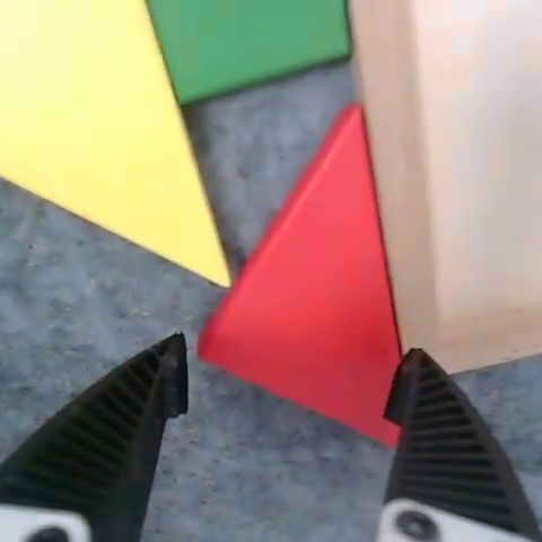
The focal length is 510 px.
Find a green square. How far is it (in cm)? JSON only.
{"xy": [223, 45], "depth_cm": 9.7}
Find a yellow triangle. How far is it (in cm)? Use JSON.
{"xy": [47, 93], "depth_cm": 9.8}
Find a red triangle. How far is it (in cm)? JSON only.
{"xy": [303, 328], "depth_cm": 12.5}
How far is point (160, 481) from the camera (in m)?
0.15
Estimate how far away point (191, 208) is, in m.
0.11
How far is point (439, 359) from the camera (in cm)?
13.1
